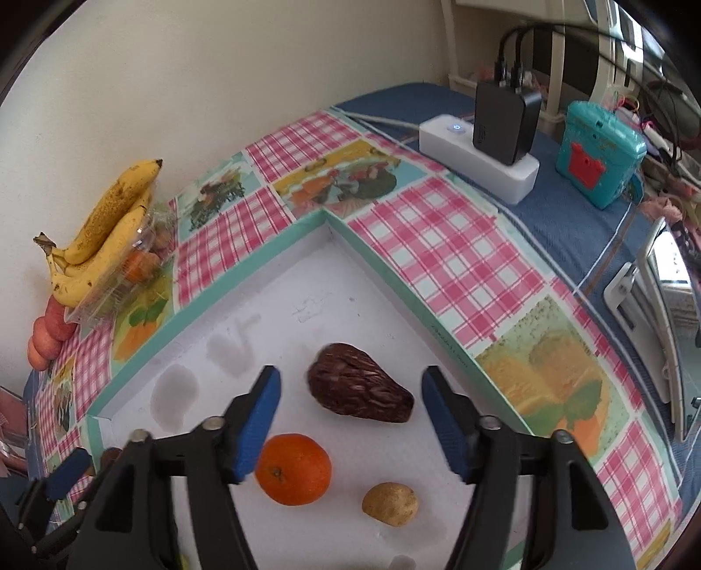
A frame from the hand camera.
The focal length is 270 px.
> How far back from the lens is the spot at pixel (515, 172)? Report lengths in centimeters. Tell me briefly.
Its depth is about 16.5 centimeters.
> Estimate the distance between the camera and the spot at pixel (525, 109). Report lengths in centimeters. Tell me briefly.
It's 11.7 centimeters away.
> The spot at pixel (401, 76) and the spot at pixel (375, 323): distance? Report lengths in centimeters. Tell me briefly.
~42.9 centimeters
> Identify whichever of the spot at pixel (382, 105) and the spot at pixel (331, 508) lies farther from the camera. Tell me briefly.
Probably the spot at pixel (382, 105).
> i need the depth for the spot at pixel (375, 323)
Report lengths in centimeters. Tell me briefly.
Close to 15.6 centimeters.
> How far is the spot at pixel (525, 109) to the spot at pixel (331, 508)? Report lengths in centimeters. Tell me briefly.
About 27.3 centimeters, straight-line.
